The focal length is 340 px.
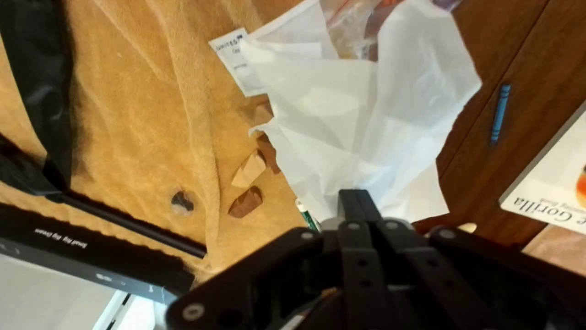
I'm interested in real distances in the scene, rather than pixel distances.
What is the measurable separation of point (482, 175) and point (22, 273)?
208.1 cm

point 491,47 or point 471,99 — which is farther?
point 471,99

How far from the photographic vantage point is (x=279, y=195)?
53.4 cm

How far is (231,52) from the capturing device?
0.385 metres

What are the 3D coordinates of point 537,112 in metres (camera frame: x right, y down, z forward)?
(0.277, -0.063, 0.384)

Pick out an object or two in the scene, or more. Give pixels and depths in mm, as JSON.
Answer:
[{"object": "cloth", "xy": [357, 123], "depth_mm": 162}]

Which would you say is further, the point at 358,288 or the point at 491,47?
the point at 491,47

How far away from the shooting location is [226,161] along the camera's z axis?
0.503m

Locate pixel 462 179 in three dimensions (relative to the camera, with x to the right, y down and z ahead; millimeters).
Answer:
(233, 18, 467)

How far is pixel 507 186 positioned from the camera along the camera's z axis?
1.506ft

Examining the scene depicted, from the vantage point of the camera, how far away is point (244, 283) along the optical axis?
9.5 centimetres

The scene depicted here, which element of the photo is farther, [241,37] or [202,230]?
[202,230]

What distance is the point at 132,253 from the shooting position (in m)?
0.678

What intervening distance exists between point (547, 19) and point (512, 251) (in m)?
0.322

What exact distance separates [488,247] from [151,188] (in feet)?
1.814

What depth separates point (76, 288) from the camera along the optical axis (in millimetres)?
1855

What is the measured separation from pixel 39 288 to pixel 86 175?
159.0 cm

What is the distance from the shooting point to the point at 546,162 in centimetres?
41.8
